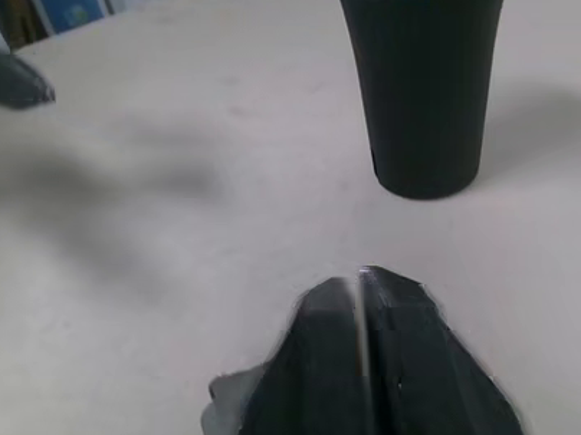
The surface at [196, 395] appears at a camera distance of 0.23 meters.
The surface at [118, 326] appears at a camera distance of 0.27 meters.
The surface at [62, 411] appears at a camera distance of 0.24 meters.
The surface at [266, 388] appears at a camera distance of 0.07 meters.
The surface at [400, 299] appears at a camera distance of 0.08 meters.
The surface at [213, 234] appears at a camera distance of 0.31 meters.
